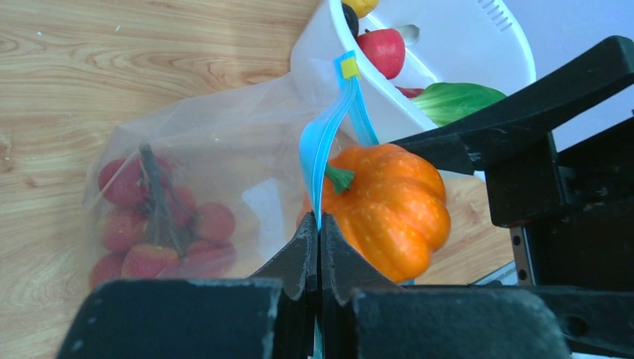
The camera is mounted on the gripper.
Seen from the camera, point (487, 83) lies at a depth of 0.53 m.
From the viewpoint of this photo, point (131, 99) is 0.33 m away.
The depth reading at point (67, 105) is 0.30 m.
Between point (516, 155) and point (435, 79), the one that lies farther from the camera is point (435, 79).
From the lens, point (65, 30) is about 0.30 m away.
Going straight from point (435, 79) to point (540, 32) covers 0.28 m.
